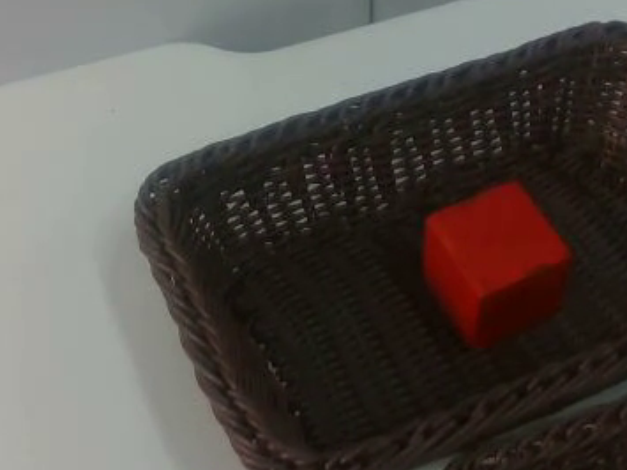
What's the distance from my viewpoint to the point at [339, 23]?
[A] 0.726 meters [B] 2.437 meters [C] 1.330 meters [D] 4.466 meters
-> A
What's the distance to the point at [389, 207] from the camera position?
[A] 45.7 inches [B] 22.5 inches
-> B
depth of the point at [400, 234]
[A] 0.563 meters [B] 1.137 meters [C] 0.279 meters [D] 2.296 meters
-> A
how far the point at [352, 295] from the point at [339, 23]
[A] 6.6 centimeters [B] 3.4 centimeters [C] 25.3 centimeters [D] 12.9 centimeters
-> C
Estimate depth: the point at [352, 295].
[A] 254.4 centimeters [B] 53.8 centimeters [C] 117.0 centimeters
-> B
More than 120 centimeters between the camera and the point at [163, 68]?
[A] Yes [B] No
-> B
